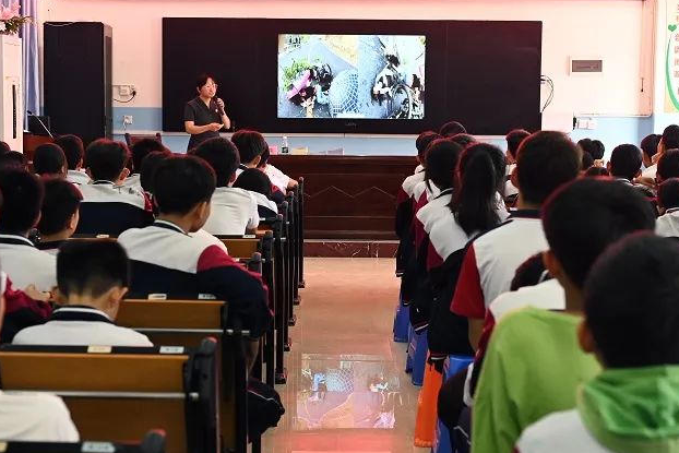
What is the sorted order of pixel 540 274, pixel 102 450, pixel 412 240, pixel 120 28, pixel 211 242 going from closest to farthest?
1. pixel 102 450
2. pixel 540 274
3. pixel 211 242
4. pixel 412 240
5. pixel 120 28

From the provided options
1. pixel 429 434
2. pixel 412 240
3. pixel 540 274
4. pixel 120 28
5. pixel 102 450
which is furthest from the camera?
pixel 120 28

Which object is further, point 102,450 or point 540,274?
point 540,274

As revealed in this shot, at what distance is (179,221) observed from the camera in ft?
11.4

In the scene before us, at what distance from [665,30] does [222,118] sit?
14.8 feet

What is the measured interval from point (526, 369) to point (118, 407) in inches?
36.5

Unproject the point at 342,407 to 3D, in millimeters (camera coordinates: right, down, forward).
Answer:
(11, 753, 4771)

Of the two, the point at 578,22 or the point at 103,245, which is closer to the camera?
the point at 103,245

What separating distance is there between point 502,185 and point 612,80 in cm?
757

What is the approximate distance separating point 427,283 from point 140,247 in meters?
1.51

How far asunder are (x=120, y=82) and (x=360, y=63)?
8.00 feet

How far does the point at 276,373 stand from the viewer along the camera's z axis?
5257mm

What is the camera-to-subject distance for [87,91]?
11.1 meters

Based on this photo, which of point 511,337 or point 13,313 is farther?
point 13,313

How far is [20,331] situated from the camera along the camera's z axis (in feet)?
8.69

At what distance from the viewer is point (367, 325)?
6.58m

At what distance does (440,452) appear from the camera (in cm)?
371

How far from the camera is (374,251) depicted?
9.47 m

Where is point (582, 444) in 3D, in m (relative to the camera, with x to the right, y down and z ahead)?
(0.29, 0.26, 1.37)

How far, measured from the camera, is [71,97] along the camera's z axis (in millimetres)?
11078

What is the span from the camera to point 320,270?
28.7 feet

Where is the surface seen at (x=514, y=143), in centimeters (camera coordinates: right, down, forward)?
(93, -44, 607)

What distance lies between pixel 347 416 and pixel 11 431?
115 inches
